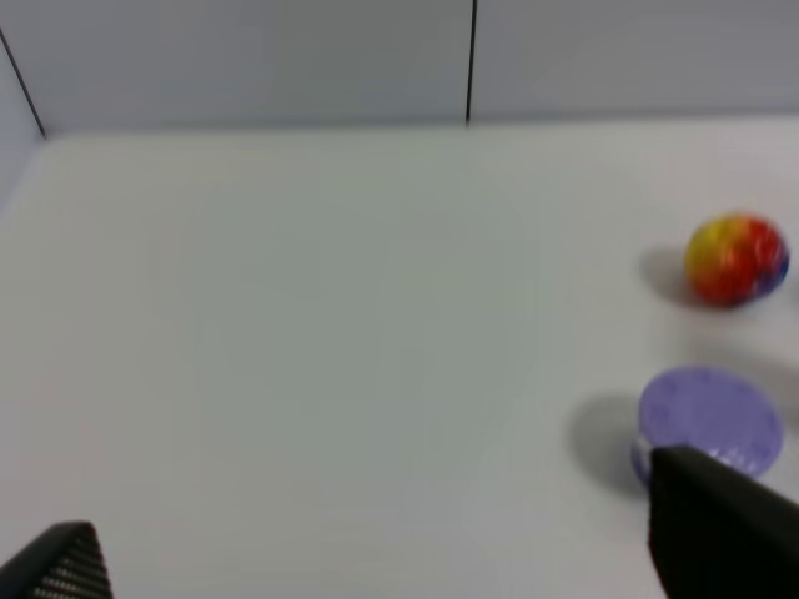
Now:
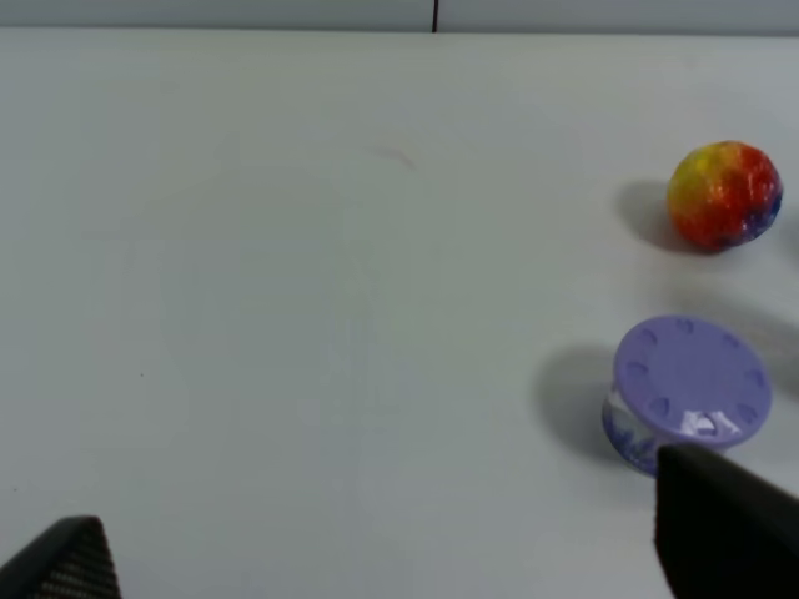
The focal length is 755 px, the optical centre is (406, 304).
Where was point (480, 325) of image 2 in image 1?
[517, 376]
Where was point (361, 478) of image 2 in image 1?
[416, 513]
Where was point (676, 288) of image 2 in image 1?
[695, 342]
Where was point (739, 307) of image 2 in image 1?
[754, 359]
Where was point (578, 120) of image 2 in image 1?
[601, 191]
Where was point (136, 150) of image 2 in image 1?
[207, 225]
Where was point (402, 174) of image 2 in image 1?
[443, 241]
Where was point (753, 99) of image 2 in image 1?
[762, 168]
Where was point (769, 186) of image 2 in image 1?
[776, 251]
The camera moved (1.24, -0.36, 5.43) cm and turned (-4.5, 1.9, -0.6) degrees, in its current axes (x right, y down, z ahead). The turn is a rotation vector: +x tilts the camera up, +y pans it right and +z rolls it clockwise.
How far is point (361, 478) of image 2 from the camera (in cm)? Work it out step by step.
Same point in image 1: (416, 513)
Lens distortion: small
Without the rotation = (416, 513) rotated by (4.5, -1.9, 0.6) degrees = (389, 450)
Disparity in x = 389 − 361 = 28 px
Pixels from centre = 389 − 406 = -17 px
Depth = (focal length × move right − pixels from centre × move ahead) ÷ disparity = (755 × 1.24 − (-17) × 5.43) ÷ 28 = (936.2 − (-92.31)) ÷ 28 = 1028.51 ÷ 28 = 36.7 cm
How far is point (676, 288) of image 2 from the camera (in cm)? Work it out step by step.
Same point in image 1: (695, 342)
Lens distortion: small
Without the rotation = (695, 342) rotated by (4.5, -1.9, 0.6) degrees = (666, 285)
Disparity in x = 666 − 676 = -10 px
Pixels from centre = 666 − 406 = 260 px
Depth = (focal length × move right − pixels from centre × move ahead) ÷ disparity = (755 × 1.24 − 260 × 5.43) ÷ (-10) = (936.2 − 1411.8) ÷ (-10) = -475.6 ÷ (-10) = 47.6 cm
